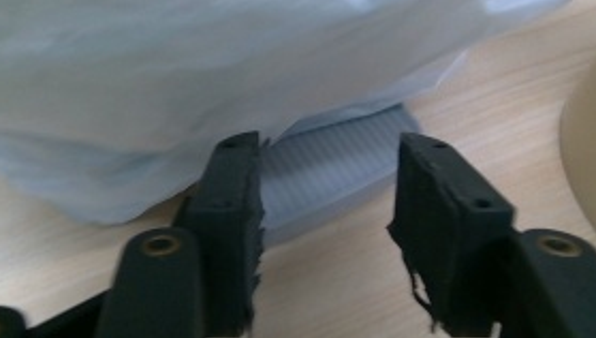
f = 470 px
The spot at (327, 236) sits 6.2 inches from the camera.
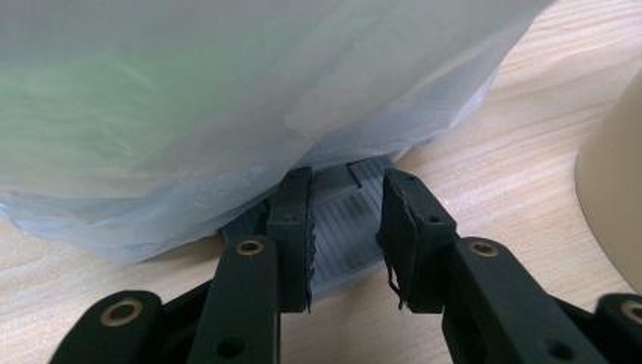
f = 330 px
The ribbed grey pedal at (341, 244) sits 4.5 inches from the camera.
